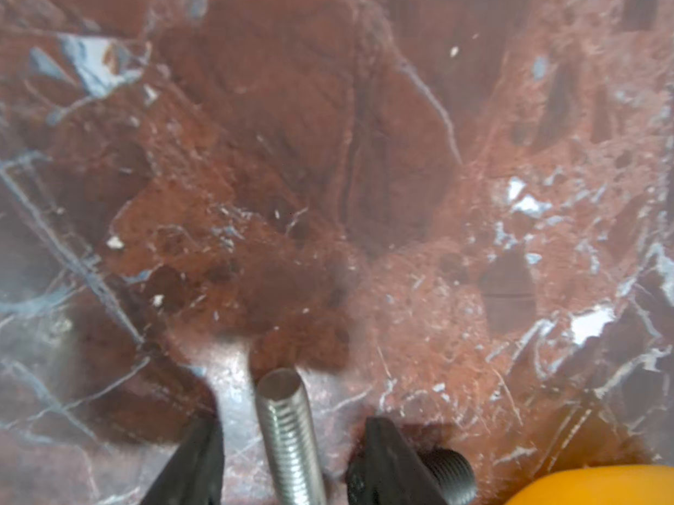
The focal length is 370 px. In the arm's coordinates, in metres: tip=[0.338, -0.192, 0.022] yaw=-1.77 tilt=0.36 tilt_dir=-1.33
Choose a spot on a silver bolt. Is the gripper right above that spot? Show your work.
Silver bolt: at (282, 405)
Going straight down, the gripper lands at: (293, 438)
Gap right in the picture ≈ -0.004 m
Gap up in the picture ≈ 0.013 m
Picture right, in the arm's axes = (cos(yaw), sin(yaw)) = (cos(-1.77), sin(-1.77)) = (-0.198, -0.980)
Picture up, in the arm's axes = (-sin(yaw), cos(yaw)) = (0.980, -0.198)
Move = gap right · picture right + gap up · picture up = -0.004 · (-0.198, -0.980) + 0.013 · (0.980, -0.198) = (0.014, 0.001) m
Target = tip + move = (0.338, -0.192) + (0.014, 0.001) = (0.352, -0.191) m
Length of the move = √(0.014² + 0.001²) = 0.014 m
Lined up (within 0.02 m)? 0.014 < 0.02, so yes
